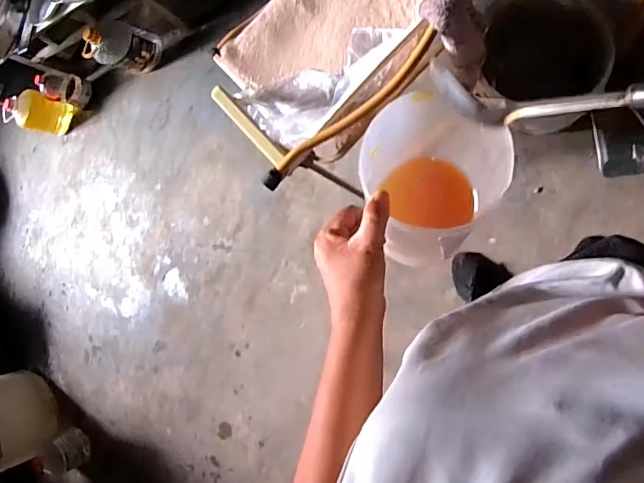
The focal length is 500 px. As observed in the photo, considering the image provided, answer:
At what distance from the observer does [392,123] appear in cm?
51.8

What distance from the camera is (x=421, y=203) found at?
694 millimetres

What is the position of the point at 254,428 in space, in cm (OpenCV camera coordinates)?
(-27.3, 64.6, 168.8)

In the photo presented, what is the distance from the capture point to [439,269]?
134.4 centimetres

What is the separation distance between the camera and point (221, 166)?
1645 millimetres

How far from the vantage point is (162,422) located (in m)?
1.89

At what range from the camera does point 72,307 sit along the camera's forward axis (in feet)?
6.82

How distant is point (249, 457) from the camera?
1.74 metres

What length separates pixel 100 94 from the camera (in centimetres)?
184.3

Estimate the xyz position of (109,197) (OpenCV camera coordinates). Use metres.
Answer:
(-0.890, -0.166, 1.922)

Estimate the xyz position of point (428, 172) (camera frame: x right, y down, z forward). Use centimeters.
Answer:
(14.5, -9.5, 67.5)

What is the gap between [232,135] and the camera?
1.63m
